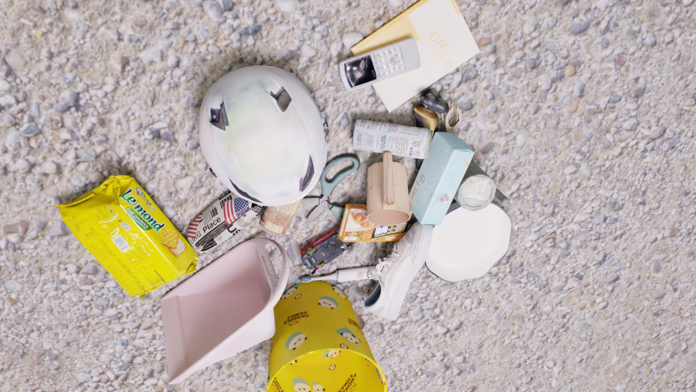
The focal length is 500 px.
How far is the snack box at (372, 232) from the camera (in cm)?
103.2
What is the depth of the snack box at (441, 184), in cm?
97.4
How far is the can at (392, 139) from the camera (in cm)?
94.3
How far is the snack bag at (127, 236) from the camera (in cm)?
93.9
